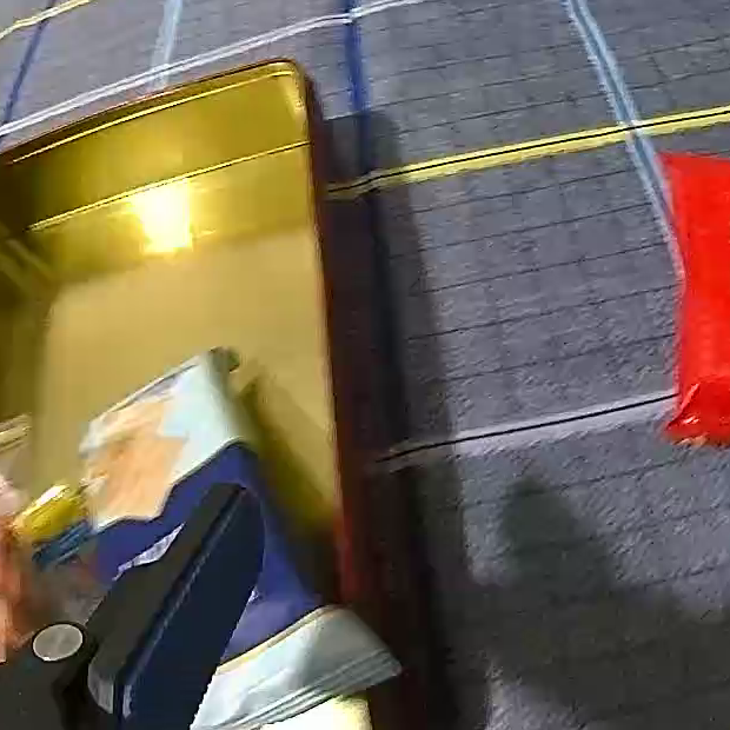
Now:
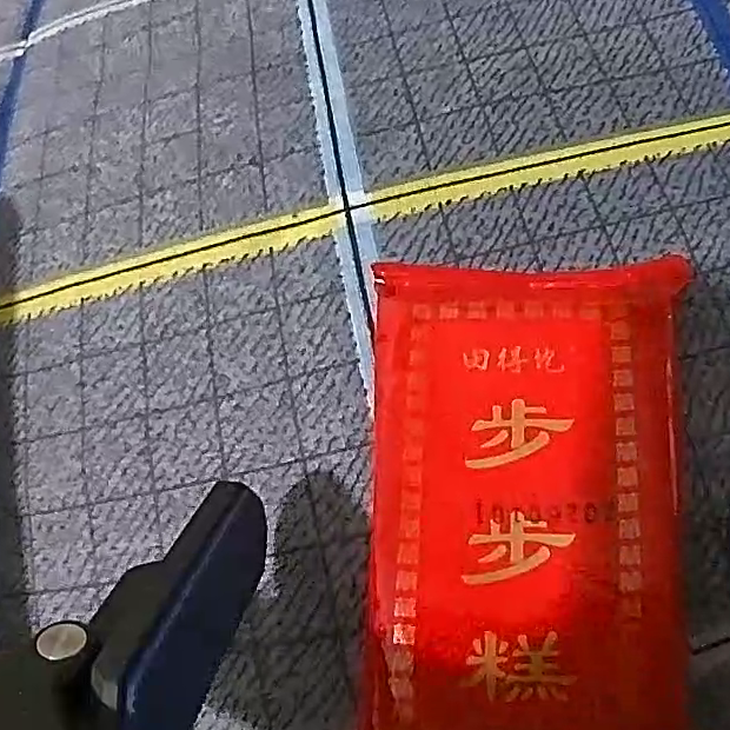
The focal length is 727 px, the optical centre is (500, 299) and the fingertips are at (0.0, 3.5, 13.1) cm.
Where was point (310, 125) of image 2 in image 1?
[597, 80]
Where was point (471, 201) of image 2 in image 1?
[701, 128]
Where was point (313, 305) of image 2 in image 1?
[620, 175]
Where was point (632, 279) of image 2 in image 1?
out of view
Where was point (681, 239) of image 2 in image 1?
out of view
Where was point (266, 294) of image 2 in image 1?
[590, 170]
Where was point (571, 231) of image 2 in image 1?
out of view
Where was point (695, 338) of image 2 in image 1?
out of view
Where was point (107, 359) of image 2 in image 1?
[488, 202]
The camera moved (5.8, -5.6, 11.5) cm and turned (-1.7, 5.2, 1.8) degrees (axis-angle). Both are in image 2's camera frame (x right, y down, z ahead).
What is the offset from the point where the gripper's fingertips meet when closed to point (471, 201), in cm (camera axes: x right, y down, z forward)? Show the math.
Match in image 1: (701, 128)
Lens distortion: too large to triangulate
Depth ≈ 15.9 cm
Right of the camera = (x - centre x) · depth / focal length = (471 - 500) · 15.9 / 727 = -0.6 cm
Down from the camera = (y - centre y) · depth / focal length = (201 - 299) · 15.9 / 727 = -2.1 cm
Offset = (right, down, depth) - fingertips = (-0.6, -2.1, 15.9) - (0.0, 3.5, 13.1) = (-0.6, -5.6, 2.8) cm
Between the fingers? no
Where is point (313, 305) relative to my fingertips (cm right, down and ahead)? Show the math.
Match in image 1: (620, 175)
Lens distortion: small
Corrected for the turn = (620, 175) rotated by (1.7, -5.2, -1.8) degrees = (549, 151)
Parallax in x = 549 - 313 = 236 px
Pixels from centre = 549 - 500 = 49 px
Depth = (focal length · move right - pixels from centre · move ahead) / parallax = (727 · 5.8 - 49 · 11.5) / 236 = (4216.6 - 563.5) / 236 = 3653.1 / 236 = 15.5 cm
Right of the camera = (x - centre x) · depth / focal length = (313 - 500) · 15.5 / 727 = -4.0 cm
Down from the camera = (y - centre y) · depth / focal length = (305 - 299) · 15.5 / 727 = 0.1 cm
Offset = (right, down, depth) - fingertips = (-4.0, 0.1, 15.5) - (0.0, 3.5, 13.1) = (-4.0, -3.4, 2.4) cm
Between the fingers? no
